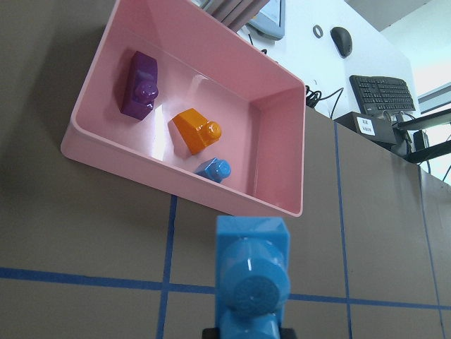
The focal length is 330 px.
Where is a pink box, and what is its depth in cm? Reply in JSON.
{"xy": [212, 73], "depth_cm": 55.9}
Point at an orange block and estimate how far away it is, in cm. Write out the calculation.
Location: (199, 132)
Edge pixels: (182, 136), (209, 121)
Span in pixels = √((209 − 182)² + (136 − 121)²) = 31 px
Actual span ≈ 4.7 cm
Depth = focal length × actual span ÷ span in pixels = 330 × 4.7 ÷ 31 = 50.0 cm
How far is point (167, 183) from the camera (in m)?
0.42
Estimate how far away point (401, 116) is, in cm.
116.6
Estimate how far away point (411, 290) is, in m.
0.79
